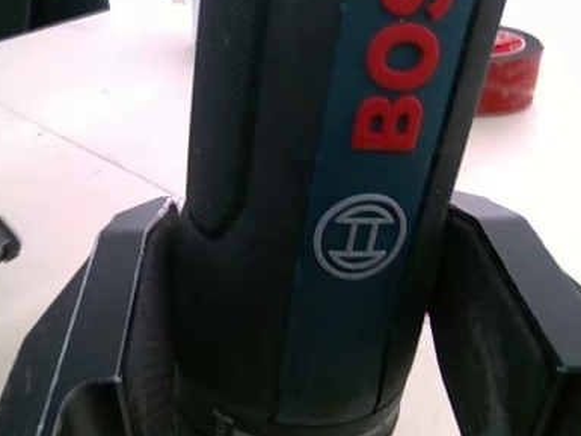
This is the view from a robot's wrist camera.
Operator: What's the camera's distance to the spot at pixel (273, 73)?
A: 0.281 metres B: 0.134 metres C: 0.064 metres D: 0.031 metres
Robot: C
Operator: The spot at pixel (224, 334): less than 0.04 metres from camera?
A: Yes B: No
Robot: B
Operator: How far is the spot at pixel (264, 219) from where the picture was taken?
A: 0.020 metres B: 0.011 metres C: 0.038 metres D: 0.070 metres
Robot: D
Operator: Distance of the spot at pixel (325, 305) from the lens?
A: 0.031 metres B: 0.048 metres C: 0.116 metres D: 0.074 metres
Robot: D
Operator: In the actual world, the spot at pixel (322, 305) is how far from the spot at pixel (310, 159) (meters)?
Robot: 0.019 metres.
